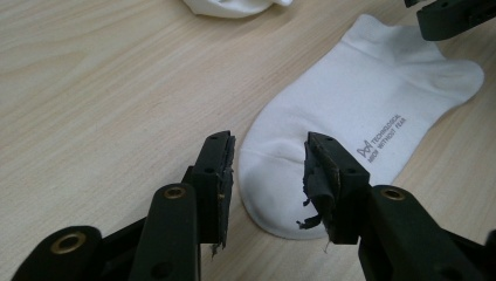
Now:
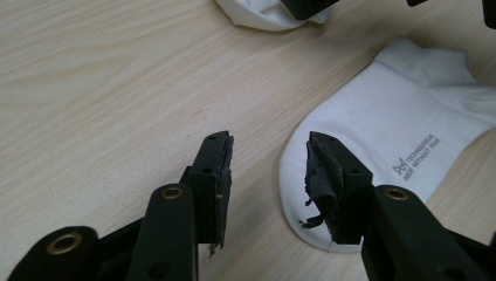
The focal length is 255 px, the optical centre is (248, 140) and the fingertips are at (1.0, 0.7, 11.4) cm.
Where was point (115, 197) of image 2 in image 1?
[68, 198]
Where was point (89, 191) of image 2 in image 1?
[40, 193]
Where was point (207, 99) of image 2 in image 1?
[165, 92]
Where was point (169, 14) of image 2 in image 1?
[124, 5]
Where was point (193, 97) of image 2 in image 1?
[151, 90]
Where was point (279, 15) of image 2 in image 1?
[241, 2]
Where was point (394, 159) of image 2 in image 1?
[359, 142]
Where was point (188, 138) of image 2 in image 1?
[146, 133]
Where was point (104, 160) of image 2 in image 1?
[56, 161]
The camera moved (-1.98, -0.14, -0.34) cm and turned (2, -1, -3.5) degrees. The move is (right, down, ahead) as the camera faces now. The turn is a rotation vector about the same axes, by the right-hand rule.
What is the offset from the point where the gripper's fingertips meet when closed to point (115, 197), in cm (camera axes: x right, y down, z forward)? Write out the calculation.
Same point in image 1: (68, 198)
Lens distortion: small
With the camera's turn undone = (68, 198) rotated by (-2, 1, 3.5) degrees = (70, 196)
Parallax in x = 70 - 115 = -45 px
Pixels from centre = 70 - 248 = -178 px
Depth = (focal length × move right - pixels from centre × move ahead) / parallax = (255 × (-1.98) - (-178) × (-0.34)) / (-45) = (-504.9 - 60.52) / (-45) = -565.42 / (-45) = 12.6 cm
Right of the camera = (x - centre x) × depth / focal length = (115 - 248) × 12.6 / 255 = -6.6 cm
Down from the camera = (y - centre y) × depth / focal length = (197 - 140) × 12.6 / 255 = 2.8 cm
Offset = (right, down, depth) - fingertips = (-6.6, 2.8, 12.6) - (1.0, 0.7, 11.4) = (-7.6, 2.1, 1.2) cm
Between the fingers? no
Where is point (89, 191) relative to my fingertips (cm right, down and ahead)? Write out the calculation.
Same point in image 1: (40, 193)
Lens distortion: small
With the camera's turn undone = (40, 193) rotated by (-2, 1, 3.5) degrees = (43, 189)
Parallax in x = 43 - 89 = -46 px
Pixels from centre = 43 - 248 = -205 px
Depth = (focal length × move right - pixels from centre × move ahead) / parallax = (255 × (-1.98) - (-205) × (-0.34)) / (-46) = (-504.9 - 69.7) / (-46) = -574.6 / (-46) = 12.5 cm
Right of the camera = (x - centre x) × depth / focal length = (89 - 248) × 12.5 / 255 = -7.8 cm
Down from the camera = (y - centre y) × depth / focal length = (191 - 140) × 12.5 / 255 = 2.5 cm
Offset = (right, down, depth) - fingertips = (-7.8, 2.5, 12.5) - (1.0, 0.7, 11.4) = (-8.8, 1.8, 1.1) cm
Between the fingers? no
